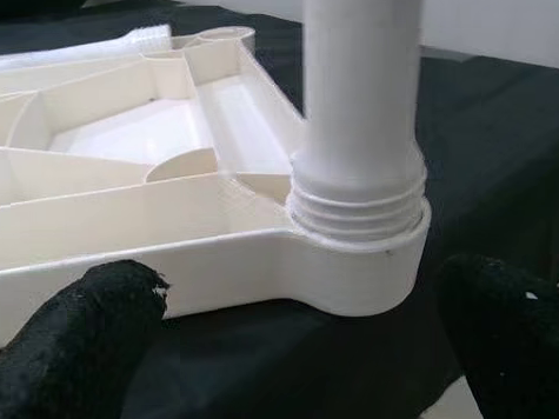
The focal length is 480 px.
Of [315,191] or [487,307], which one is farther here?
[315,191]

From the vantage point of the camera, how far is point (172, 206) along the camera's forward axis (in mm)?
189

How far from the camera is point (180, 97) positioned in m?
0.376

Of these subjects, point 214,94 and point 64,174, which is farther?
point 214,94

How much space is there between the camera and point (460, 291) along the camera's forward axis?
0.092 metres

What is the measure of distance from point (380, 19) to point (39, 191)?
0.551ft

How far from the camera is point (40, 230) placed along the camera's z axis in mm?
173

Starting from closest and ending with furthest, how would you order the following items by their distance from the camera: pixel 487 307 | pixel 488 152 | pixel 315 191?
pixel 487 307 < pixel 315 191 < pixel 488 152

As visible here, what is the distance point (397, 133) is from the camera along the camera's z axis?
0.153 meters

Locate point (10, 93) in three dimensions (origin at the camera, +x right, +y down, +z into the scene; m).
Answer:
(-0.197, -0.085, 0.345)

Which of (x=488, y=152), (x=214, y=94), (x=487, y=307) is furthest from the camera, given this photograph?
(x=214, y=94)

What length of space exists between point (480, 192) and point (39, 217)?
0.213 meters

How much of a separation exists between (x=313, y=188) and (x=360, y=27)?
5.5 cm

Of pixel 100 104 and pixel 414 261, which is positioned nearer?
pixel 414 261

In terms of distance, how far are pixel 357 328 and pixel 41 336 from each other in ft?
0.440

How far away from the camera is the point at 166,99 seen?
37.8 cm

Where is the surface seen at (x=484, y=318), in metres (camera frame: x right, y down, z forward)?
(0.036, 0.019, 0.084)

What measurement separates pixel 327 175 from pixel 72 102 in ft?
0.792

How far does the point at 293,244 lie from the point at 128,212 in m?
0.065

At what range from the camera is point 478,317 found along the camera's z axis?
86mm

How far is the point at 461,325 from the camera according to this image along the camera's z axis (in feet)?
0.301

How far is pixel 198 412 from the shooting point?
0.145 meters

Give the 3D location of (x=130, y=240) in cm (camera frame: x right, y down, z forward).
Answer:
(-5.8, 1.2, 18.3)
